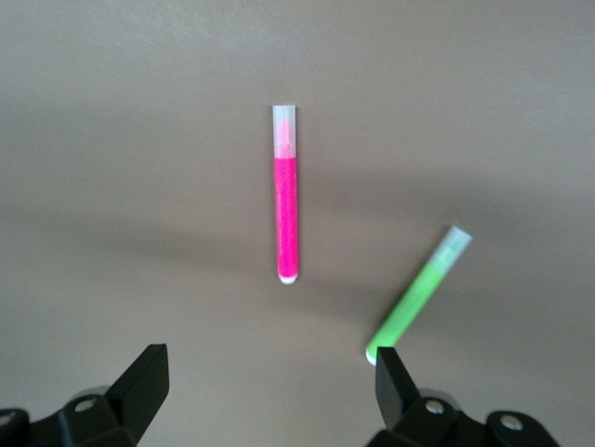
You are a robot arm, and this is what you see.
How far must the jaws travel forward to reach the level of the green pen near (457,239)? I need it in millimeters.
106 mm
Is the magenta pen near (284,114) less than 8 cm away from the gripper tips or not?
no
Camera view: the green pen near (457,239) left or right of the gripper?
right
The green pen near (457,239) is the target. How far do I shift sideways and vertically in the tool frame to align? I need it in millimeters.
right by 129 mm, up by 37 mm
